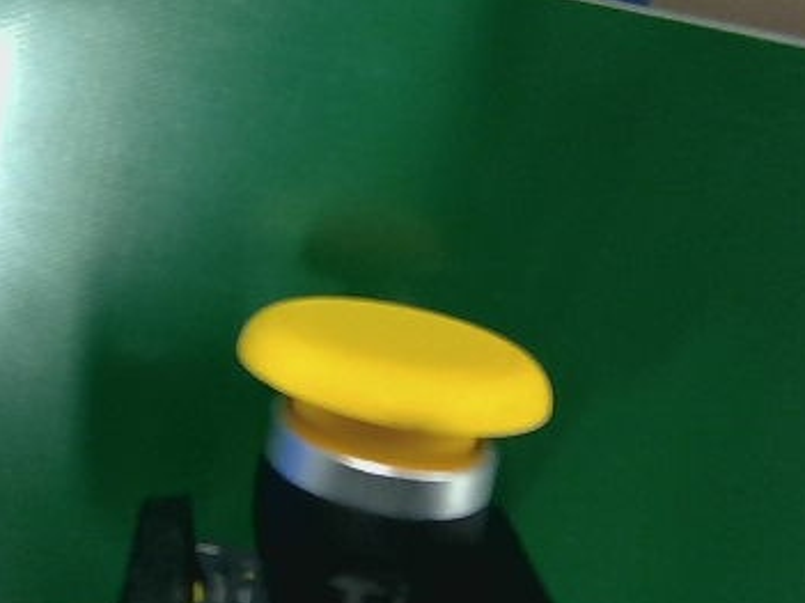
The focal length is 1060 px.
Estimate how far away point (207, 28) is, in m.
0.161
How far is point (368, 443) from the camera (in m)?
0.133
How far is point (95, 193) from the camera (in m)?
0.165
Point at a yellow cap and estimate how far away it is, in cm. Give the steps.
Location: (395, 367)
Edges: (240, 346), (545, 419)
Size in the image = sqrt((545 - 240)^2 + (419 - 346)^2) = 314 px
Physical size ≈ 4.2 cm
Distance = focal length * physical size / size in the image = 1060 * 4.2 / 314 = 14.2 cm
